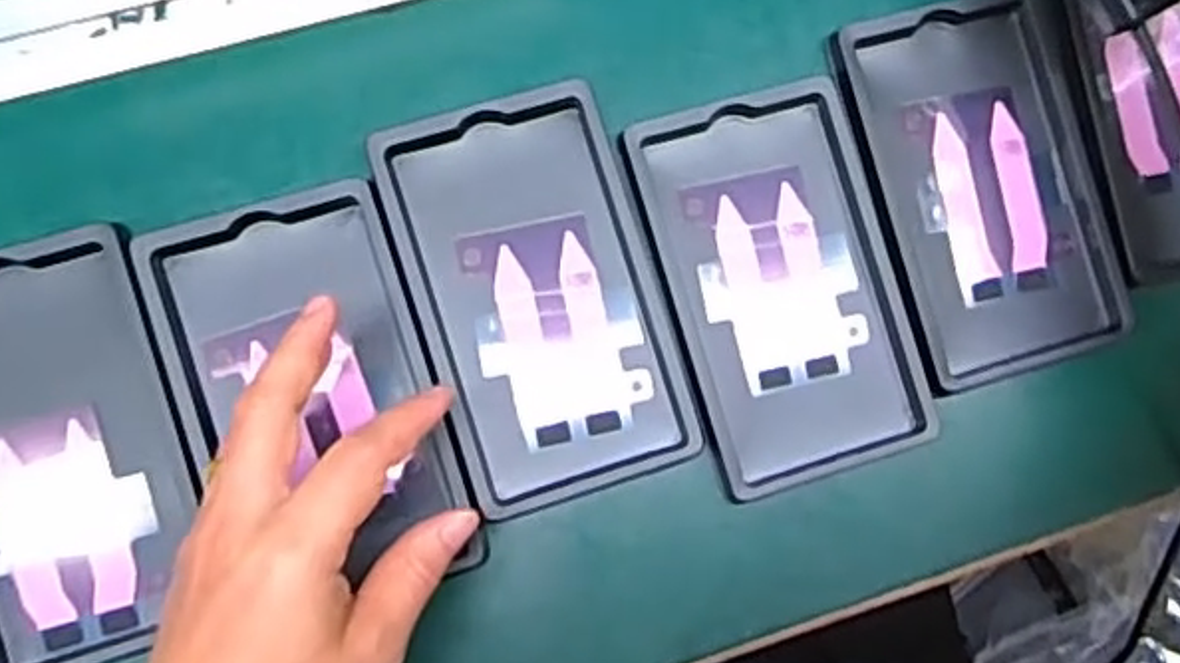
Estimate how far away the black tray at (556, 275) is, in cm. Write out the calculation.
Endpoints: (472, 106), (597, 490)
Physical size ≈ 16.4 cm
Size in the image = √((597 - 472)² + (490 - 106)²) = 404 px
Focal length ≈ 1150 px
Distance = focal length × physical size / size in the image = 1150 × 16.4 / 404 = 46.7 cm
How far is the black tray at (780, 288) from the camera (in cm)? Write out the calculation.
Endpoints: (722, 100), (836, 472)
Physical size ≈ 16.3 cm
Size in the image = √((836 - 722)² + (472 - 100)²) = 389 px
Distance = focal length × physical size / size in the image = 1150 × 16.3 / 389 = 48.2 cm
